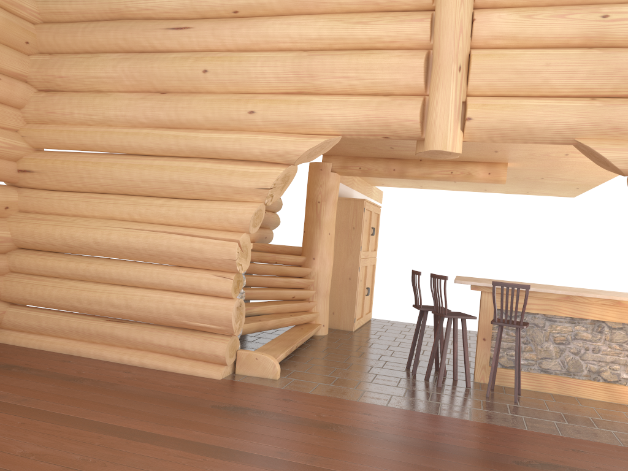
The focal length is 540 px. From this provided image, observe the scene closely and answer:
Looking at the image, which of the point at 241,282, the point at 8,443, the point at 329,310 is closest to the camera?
the point at 8,443

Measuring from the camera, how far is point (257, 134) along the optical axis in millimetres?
6012

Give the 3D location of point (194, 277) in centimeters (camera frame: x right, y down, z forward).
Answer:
(-135, 47, 613)

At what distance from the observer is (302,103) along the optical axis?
5819mm

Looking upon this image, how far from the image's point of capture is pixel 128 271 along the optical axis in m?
6.35

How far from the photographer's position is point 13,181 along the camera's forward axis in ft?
22.8

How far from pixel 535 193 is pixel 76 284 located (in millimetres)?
9805

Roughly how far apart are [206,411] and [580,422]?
3.73 metres

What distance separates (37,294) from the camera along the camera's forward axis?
6670mm

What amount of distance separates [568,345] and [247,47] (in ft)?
17.1

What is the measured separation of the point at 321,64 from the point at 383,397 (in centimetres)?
361

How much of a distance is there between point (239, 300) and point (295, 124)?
203cm

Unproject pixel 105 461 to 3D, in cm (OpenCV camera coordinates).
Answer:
(-142, 154, 371)

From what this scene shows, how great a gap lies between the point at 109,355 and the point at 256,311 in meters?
2.24

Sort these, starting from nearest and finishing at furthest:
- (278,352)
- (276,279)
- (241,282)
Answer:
1. (241,282)
2. (278,352)
3. (276,279)

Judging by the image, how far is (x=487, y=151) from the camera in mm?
7608

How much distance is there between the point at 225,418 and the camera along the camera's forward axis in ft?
15.6

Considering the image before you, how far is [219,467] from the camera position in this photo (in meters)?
3.78

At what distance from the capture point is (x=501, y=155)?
7.80m

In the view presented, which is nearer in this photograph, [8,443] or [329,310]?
[8,443]

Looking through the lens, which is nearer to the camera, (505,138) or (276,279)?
(505,138)

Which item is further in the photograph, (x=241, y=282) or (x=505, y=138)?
(x=241, y=282)

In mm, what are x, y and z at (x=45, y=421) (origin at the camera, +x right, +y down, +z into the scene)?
(-2149, 1483, 4346)
